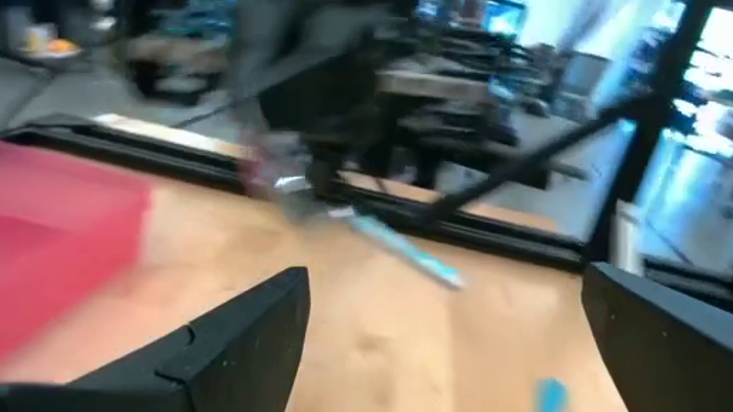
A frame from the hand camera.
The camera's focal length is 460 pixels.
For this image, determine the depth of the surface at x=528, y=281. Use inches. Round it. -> Roughly 21 inches
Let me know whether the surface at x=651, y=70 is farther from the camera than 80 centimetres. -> No
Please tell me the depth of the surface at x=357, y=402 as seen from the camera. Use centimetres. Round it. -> Roughly 32 centimetres
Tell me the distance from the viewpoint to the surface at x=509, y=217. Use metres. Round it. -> Roughly 0.67 metres
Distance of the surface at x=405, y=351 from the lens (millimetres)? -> Roughly 380 millimetres
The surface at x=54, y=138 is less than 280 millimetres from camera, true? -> No
